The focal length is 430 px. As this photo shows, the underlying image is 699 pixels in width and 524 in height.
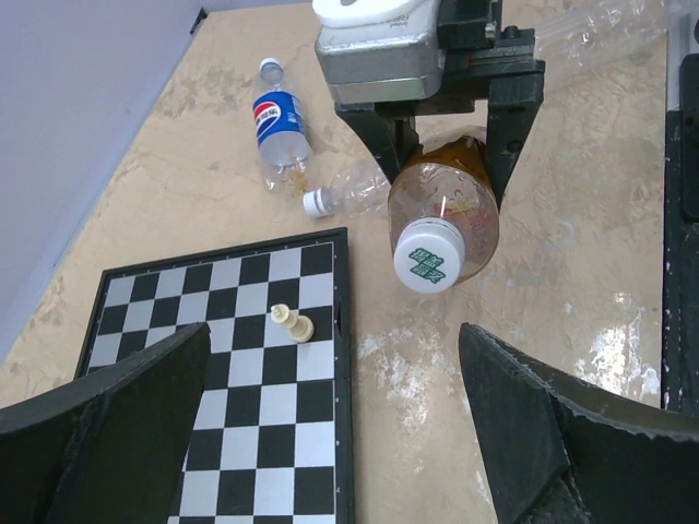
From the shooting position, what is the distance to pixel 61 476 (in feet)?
0.239

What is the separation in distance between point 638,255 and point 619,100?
0.611 ft

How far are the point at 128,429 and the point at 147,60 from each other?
2.564 feet

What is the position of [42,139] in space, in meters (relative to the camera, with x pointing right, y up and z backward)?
(-0.427, 0.172, -0.572)

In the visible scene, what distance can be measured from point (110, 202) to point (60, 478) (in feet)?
2.066

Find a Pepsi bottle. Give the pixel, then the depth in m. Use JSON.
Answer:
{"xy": [279, 121], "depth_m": 0.501}

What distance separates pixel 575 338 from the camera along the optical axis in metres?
0.360

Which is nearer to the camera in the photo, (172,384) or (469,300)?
(172,384)

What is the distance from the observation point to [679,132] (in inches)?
16.24

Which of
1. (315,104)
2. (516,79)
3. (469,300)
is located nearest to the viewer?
(516,79)

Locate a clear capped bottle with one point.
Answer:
(360,186)

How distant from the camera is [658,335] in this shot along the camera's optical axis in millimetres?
344

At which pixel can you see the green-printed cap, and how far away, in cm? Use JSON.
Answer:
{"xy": [426, 263], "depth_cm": 18.4}

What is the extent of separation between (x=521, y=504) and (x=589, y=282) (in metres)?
0.332

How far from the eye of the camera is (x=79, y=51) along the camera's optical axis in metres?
0.603

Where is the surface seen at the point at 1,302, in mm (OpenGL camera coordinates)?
(-465, -49, -552)

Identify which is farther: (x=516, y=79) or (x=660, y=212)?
(x=660, y=212)

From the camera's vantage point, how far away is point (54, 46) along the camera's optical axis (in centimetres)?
57.1

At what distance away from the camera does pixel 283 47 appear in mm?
657

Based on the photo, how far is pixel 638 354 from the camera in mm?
342
